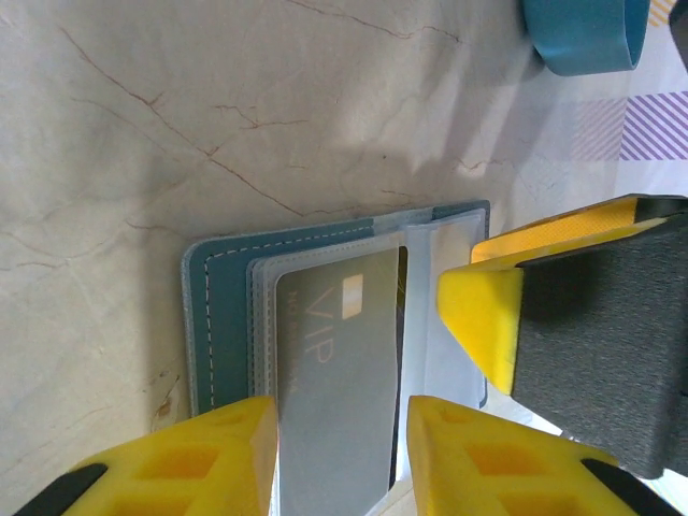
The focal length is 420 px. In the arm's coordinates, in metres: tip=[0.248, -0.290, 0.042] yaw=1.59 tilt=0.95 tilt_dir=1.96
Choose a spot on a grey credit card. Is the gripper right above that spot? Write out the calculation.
Grey credit card: pixel (339, 356)
Where the gripper would land: (297, 402)
Error right in the image ≈ 0.016 m
Error up in the image ≈ 0.007 m
Image right, in the arm's axes = (cos(yaw), sin(yaw)) = (cos(1.59), sin(1.59)) = (-0.019, 1.000)
Image up, in the arm's axes = (-sin(yaw), cos(yaw)) = (-1.000, -0.019)
Move = error right × image right + error up × image up = 0.016 × (-0.019, 1.000) + 0.007 × (-1.000, -0.019) = (-0.007, 0.016) m
New position = tip + move = (0.248, -0.290) + (-0.007, 0.016) = (0.241, -0.274) m
Distance to move = √((-0.007)² + 0.016²) = 0.017 m
Lined up (within 0.02 m)? 0.017 < 0.02, so yes
